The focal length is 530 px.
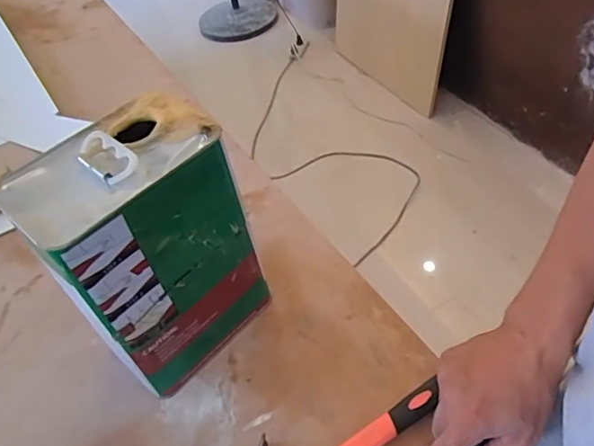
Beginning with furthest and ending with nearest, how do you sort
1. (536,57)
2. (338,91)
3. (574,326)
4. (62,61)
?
(338,91), (536,57), (62,61), (574,326)

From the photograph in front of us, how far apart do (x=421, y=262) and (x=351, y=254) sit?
0.679 ft

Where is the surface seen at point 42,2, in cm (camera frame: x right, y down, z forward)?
(-54.9, -47.8, 115.2)

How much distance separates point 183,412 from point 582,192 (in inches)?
15.80

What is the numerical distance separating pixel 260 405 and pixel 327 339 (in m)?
0.09

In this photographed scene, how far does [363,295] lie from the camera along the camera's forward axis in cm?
56.3

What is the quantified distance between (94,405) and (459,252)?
4.007ft

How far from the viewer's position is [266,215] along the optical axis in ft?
2.18

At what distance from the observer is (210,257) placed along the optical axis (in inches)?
18.48

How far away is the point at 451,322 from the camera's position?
1423mm

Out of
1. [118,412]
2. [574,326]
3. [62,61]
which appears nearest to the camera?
[574,326]

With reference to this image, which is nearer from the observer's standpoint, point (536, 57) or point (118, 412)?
point (118, 412)

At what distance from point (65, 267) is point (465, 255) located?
4.369 feet

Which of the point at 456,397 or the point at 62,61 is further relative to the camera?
the point at 62,61

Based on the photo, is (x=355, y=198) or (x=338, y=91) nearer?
(x=355, y=198)

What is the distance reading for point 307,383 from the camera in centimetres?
50.7

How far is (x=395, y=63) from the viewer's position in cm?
213.1

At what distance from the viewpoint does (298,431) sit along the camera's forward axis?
1.568 feet

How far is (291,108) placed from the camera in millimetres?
2037

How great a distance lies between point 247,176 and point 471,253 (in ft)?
2.54

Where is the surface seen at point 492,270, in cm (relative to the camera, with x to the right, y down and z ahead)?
(56.0, 13.4, 148.6)

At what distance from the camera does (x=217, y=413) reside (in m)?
0.50

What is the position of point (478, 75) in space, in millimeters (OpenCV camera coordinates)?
(627, -510, 1781)
